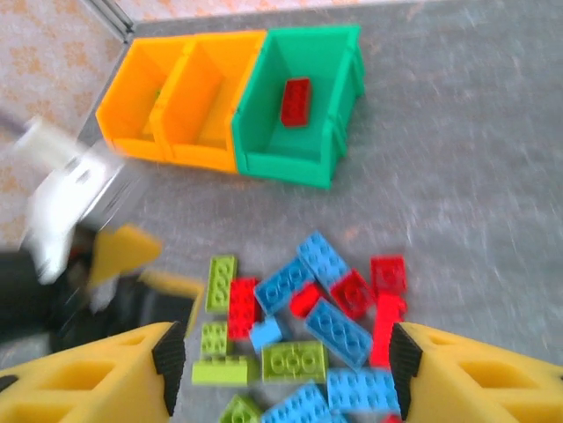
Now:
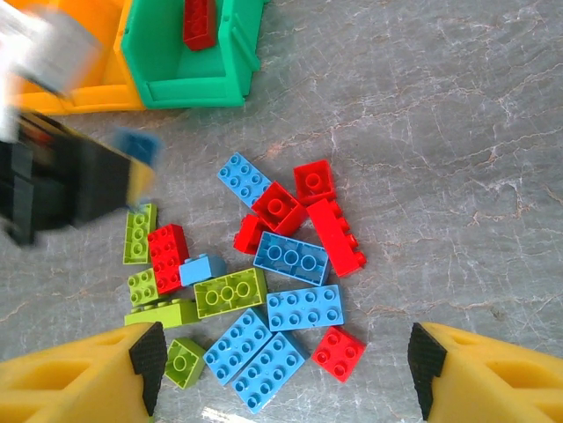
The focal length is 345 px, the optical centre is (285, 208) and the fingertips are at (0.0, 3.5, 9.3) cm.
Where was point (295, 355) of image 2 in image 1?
out of view
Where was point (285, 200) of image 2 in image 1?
[360, 288]
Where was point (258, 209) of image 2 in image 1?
[334, 291]
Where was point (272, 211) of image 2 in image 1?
[348, 297]
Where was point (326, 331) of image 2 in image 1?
[382, 420]
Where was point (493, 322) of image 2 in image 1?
out of view
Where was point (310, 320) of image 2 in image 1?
[368, 405]
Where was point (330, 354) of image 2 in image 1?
out of view
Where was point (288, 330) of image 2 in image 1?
[346, 412]
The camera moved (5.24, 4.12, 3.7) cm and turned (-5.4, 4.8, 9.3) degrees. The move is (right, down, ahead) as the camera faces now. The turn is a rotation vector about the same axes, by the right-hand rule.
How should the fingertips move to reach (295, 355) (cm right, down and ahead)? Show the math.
Match in image 1: out of view, so can't triangulate
Depth ≈ 27.9 cm
Right of the camera = (x - centre x) × depth / focal length = (295 - 285) × 27.9 / 345 = 0.8 cm
Down from the camera = (y - centre y) × depth / focal length = (355 - 208) × 27.9 / 345 = 11.9 cm
Offset = (right, down, depth) - fingertips = (0.8, 11.9, 27.9) - (0.0, 3.5, 9.3) = (0.8, 8.4, 18.6) cm
Between the fingers? no
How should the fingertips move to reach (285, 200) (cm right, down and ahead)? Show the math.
Match in image 1: (360, 288)
Lens distortion: small
Without the rotation = (360, 288) rotated by (5.4, -4.8, -9.3) degrees = (338, 243)
Parallax in x = 338 - 285 = 53 px
Pixels from centre = 338 - 285 = 53 px
Depth = (focal length × move right - pixels from centre × move ahead) / parallax = (345 × 5.24 - 53 × 3.7) / 53 = (1807.8 - 196.1) / 53 = 1611.7 / 53 = 30.4 cm
Right of the camera = (x - centre x) × depth / focal length = (285 - 285) × 30.4 / 345 = 0.0 cm
Down from the camera = (y - centre y) × depth / focal length = (200 - 208) × 30.4 / 345 = -0.7 cm
Offset = (right, down, depth) - fingertips = (0.0, -0.7, 30.4) - (0.0, 3.5, 9.3) = (0.0, -4.2, 21.1) cm
Between the fingers? no
